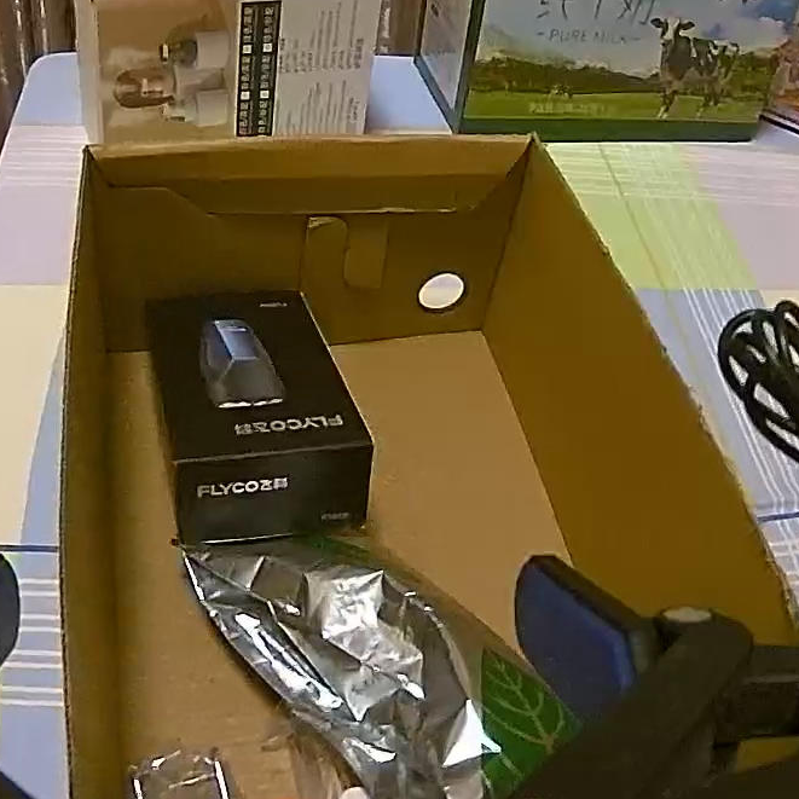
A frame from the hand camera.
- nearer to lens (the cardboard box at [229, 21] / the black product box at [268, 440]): The black product box
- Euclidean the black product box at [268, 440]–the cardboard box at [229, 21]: 29.4 cm
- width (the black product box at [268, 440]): 7.9 cm
